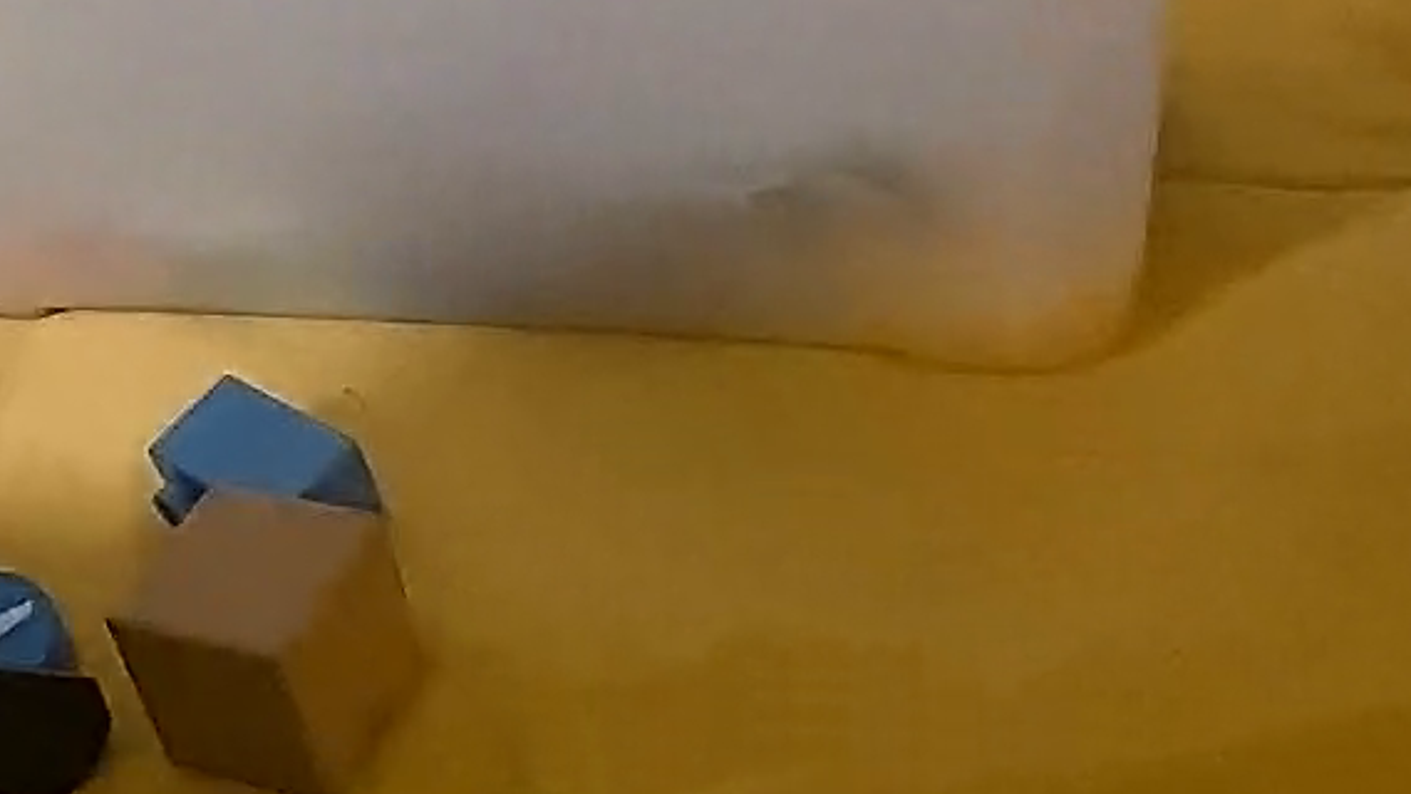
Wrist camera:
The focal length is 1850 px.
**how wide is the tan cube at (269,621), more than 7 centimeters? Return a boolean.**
False

